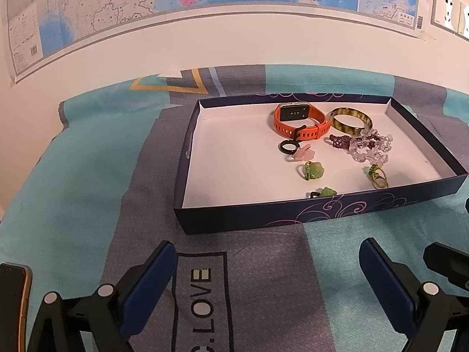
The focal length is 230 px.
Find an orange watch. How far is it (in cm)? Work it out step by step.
Position in the image: (301, 111)
Endpoints: (273, 122), (330, 120)
Span in pixels = √((330 - 273)² + (122 - 120)²) = 57 px
Actual span ≈ 7.0 cm
Depth = focal length · actual span / span in pixels = 230 · 7.0 / 57 = 28.2 cm
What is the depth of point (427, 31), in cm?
30.5
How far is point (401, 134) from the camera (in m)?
0.29
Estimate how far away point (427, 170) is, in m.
0.23
